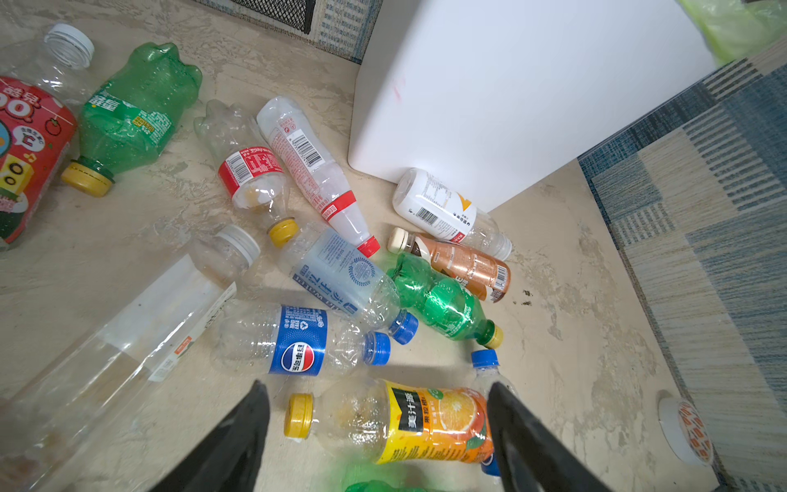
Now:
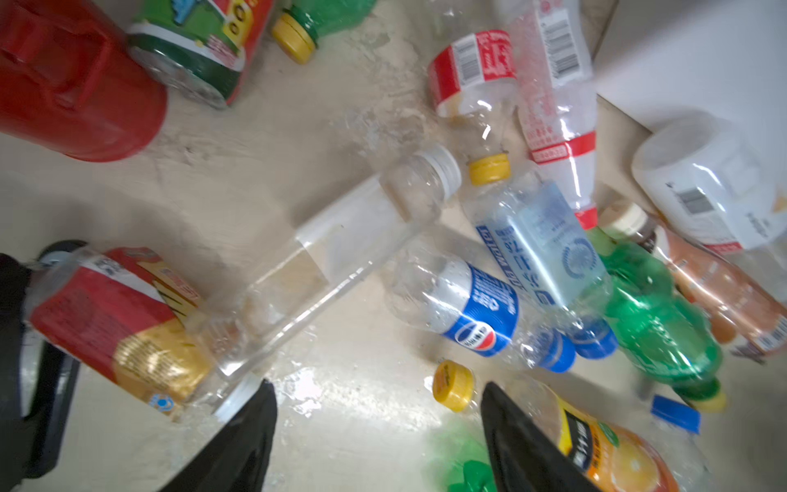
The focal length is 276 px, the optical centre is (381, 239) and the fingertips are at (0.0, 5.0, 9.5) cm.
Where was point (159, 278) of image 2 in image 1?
out of view
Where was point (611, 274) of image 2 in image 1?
[394, 276]
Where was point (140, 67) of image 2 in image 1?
out of view
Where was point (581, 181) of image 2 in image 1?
[354, 223]
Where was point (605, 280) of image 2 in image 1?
[386, 280]
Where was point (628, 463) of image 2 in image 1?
[451, 406]
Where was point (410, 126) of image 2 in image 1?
[219, 220]
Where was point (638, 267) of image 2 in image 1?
[412, 267]
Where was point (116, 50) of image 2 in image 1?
out of view
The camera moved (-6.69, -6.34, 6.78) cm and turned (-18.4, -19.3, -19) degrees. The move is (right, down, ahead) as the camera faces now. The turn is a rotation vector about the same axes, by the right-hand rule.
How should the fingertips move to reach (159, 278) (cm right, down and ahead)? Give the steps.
Match in image 1: out of view, so can't triangulate
Depth ≈ 17.1 cm
Right of the camera = (x − centre x) × depth ÷ focal length = (159 − 381) × 17.1 ÷ 276 = -13.8 cm
Down from the camera = (y − centre y) × depth ÷ focal length = (278 − 239) × 17.1 ÷ 276 = 2.4 cm
Offset = (right, down, depth) − fingertips = (-13.8, 2.4, 17.1) − (0.0, 5.0, 9.5) = (-13.8, -2.6, 7.6) cm
Between the fingers? no
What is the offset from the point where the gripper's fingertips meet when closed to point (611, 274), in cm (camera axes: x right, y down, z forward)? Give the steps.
Match in image 1: (394, 276)
Lens distortion: small
Corrected for the turn = (394, 276) rotated by (18.4, 19.3, 19) degrees = (493, 206)
Disparity in x = 493 − 611 = -118 px
Pixels from centre = 493 − 381 = 112 px
Depth = (focal length × move right − pixels from centre × move ahead) ÷ disparity = (276 × (-6.69) − 112 × 6.78) ÷ (-118) = (-1846.44 − 759.36) ÷ (-118) = -2605.8 ÷ (-118) = 22.1 cm
Right of the camera ≈ 18.6 cm
Down from the camera ≈ 2.7 cm
Offset = (right, down, depth) − fingertips = (18.6, 2.7, 22.1) − (0.0, 5.0, 9.5) = (18.6, -2.3, 12.6) cm
Between the fingers? no
